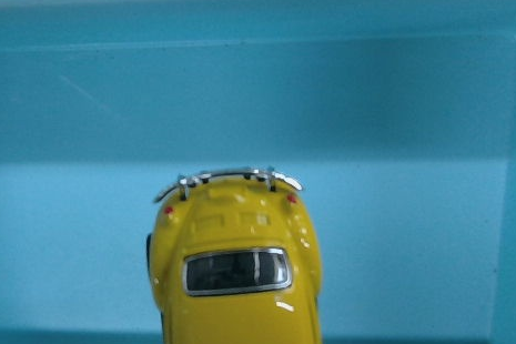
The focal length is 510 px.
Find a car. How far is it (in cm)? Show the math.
Pixel: (233, 261)
Opposite edges: (163, 320), (318, 315)
Size in pixels = √((318 - 163)² + (320 - 315)²) = 155 px
Real size ≈ 4.1 cm
Depth = focal length · real size / size in pixels = 510 · 4.1 / 155 = 13.5 cm
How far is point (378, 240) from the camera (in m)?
0.27
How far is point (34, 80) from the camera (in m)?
0.27
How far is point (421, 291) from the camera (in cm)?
27.1
